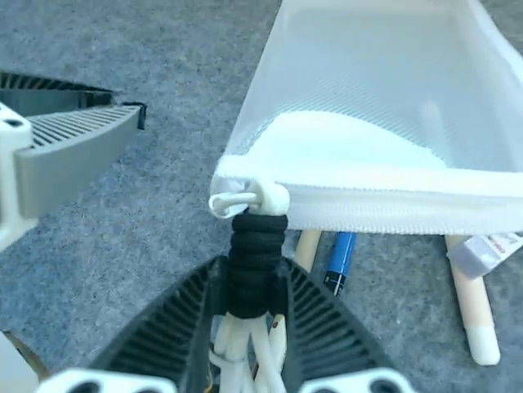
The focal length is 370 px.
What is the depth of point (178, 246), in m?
0.22
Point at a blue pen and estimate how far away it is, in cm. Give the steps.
Pixel: (339, 260)
Edges: (328, 260), (349, 265)
Span in pixels = √((349 - 328)² + (265 - 260)²) = 22 px
Physical span ≈ 1.0 cm
Depth = focal length × physical span / span in pixels = 370 × 1.0 / 22 = 16.8 cm
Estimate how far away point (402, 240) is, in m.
0.19
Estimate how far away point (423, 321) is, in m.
0.17
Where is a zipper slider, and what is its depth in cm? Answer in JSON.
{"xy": [244, 199], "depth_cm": 12.6}
